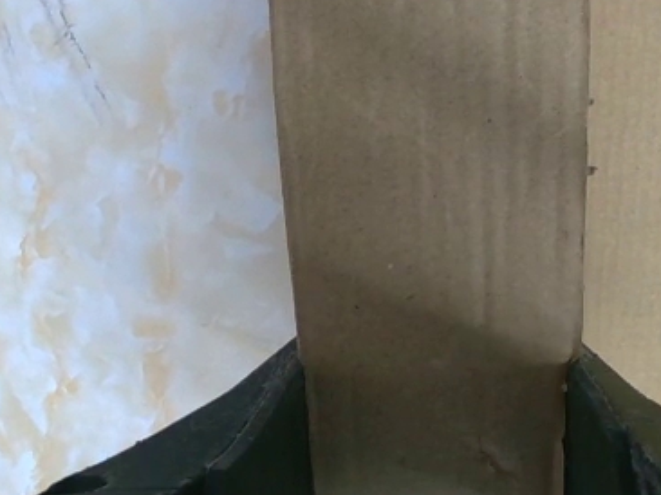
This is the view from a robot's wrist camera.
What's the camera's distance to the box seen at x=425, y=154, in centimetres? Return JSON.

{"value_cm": 11.2}

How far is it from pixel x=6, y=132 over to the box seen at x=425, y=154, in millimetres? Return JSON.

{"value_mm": 151}

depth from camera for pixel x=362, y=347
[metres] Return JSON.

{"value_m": 0.121}

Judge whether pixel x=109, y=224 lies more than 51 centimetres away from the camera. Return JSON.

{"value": false}

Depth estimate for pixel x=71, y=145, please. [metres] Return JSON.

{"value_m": 0.215}

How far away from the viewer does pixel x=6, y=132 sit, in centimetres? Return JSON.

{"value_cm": 21.7}

